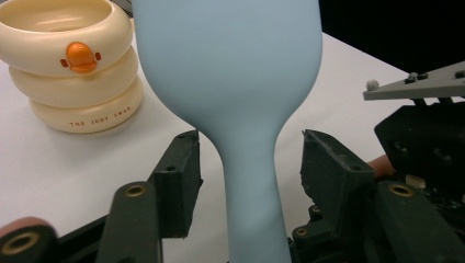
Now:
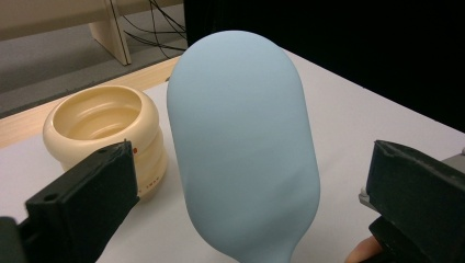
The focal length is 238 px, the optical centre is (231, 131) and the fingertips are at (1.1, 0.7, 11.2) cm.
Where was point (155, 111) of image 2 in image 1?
[128, 24]
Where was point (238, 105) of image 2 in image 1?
out of view
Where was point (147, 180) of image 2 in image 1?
[116, 107]
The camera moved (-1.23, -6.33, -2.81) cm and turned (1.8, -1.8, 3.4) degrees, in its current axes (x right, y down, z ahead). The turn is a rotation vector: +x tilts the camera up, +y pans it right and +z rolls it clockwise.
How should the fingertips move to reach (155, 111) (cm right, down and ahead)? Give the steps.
Same point in image 1: (128, 24)
Lens distortion: small
Corrected for the turn = (128, 24) rotated by (-1.8, 1.8, -3.4) degrees = (132, 40)
Parallax in y = 40 - 111 = -71 px
Pixels from centre = 40 - 131 = -91 px
Depth = (focal length * move down - pixels from centre * move ahead) / parallax = (238 * (-6.33) - (-91) * (-2.81)) / (-71) = (-1506.54 - 255.71) / (-71) = -1762.25 / (-71) = 24.8 cm
Right of the camera = (x - centre x) * depth / focal length = (155 - 231) * 24.8 / 238 = -7.9 cm
Down from the camera = (y - centre y) * depth / focal length = (111 - 131) * 24.8 / 238 = -2.1 cm
Offset = (right, down, depth) - fingertips = (-7.9, -2.1, 24.8) - (1.1, 0.7, 11.2) = (-9.0, -2.8, 13.6) cm
Is that point where the fingertips would close? no
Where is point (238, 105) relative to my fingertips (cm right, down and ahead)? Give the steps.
Same point in image 1: out of view, so can't triangulate
Estimated depth ≈ 11.2 cm
Right of the camera = (x - centre x) * depth / focal length = (238 - 231) * 11.2 / 238 = 0.3 cm
Down from the camera = (y - centre y) * depth / focal length = (105 - 131) * 11.2 / 238 = -1.2 cm
Offset = (right, down, depth) - fingertips = (0.3, -1.2, 11.2) - (1.1, 0.7, 11.2) = (-0.8, -1.9, 0.0) cm
Is that point where the fingertips would close? maybe
